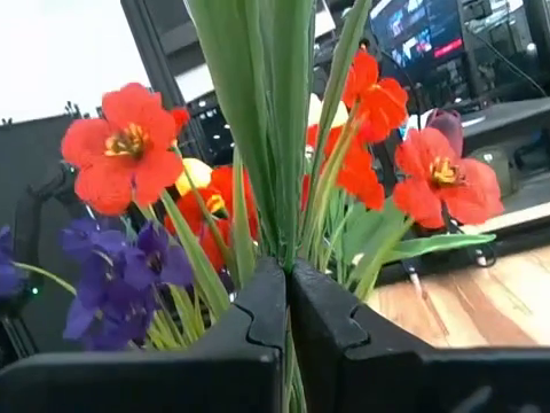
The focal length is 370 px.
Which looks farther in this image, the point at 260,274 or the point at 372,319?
the point at 260,274

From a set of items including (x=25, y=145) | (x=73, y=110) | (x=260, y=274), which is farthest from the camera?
(x=73, y=110)

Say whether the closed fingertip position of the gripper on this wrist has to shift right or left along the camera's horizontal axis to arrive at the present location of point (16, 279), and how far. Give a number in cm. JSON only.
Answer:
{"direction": "left", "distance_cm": 51.6}

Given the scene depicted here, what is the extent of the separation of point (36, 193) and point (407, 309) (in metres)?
0.693

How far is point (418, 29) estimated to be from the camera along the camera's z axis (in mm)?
1183

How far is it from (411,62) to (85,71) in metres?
2.279

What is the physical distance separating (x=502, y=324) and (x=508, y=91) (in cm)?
351.7

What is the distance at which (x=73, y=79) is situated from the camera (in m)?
2.505

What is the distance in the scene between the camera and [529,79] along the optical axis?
321.7 cm

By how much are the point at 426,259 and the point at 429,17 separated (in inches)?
32.38

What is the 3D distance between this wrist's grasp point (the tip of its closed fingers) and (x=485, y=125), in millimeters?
1129

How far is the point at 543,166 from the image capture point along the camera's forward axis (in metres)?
3.261

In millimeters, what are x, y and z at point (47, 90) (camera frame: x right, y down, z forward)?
(-1522, -778, 2386)

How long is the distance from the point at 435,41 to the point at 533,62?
9.059ft

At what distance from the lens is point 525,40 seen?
318.4cm

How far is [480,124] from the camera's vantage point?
107.5 centimetres

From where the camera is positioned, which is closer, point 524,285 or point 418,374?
point 418,374

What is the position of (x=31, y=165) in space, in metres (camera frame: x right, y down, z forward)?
(-1.394, -0.233, 2.038)

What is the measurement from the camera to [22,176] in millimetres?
1985

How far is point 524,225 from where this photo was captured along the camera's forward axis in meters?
0.668

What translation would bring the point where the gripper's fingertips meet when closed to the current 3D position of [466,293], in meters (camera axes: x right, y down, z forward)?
(0.278, 0.110, 0.452)

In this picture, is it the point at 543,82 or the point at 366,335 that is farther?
the point at 543,82

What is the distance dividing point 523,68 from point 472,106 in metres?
2.413

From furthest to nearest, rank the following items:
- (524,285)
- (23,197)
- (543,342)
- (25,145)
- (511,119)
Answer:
(25,145) > (511,119) > (23,197) > (524,285) > (543,342)

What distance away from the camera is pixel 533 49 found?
3177mm

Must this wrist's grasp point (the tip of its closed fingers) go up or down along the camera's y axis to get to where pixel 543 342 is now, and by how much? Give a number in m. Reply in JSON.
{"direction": "down", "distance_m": 0.130}

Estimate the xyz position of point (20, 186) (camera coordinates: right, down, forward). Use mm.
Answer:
(-1412, -111, 1968)
